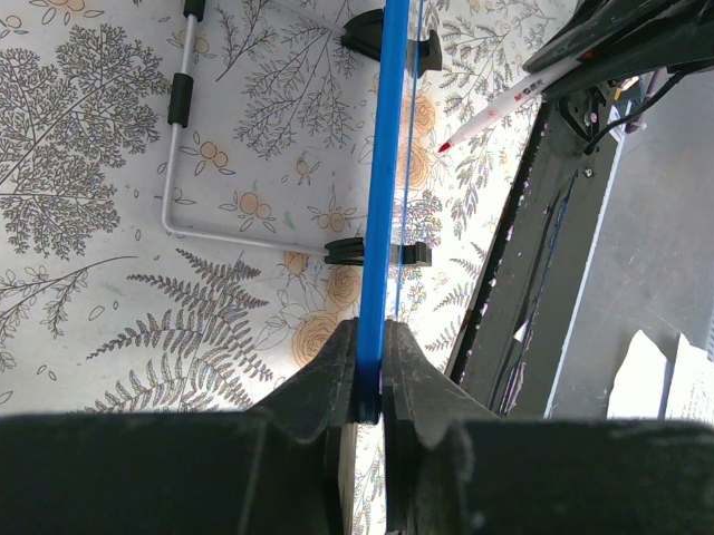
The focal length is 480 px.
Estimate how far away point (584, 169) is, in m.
0.49
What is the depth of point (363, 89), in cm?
32.9
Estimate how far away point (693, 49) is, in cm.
18.7
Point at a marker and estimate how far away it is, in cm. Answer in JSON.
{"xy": [527, 89], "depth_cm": 23.3}
